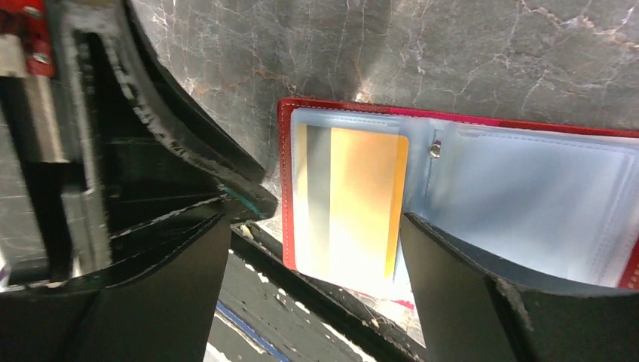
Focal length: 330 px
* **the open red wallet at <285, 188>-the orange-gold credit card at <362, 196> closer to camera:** the orange-gold credit card
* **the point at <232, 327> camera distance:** 257mm
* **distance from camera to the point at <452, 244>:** 102mm
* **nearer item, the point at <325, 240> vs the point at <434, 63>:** the point at <434, 63>
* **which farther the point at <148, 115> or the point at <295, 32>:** the point at <295, 32>
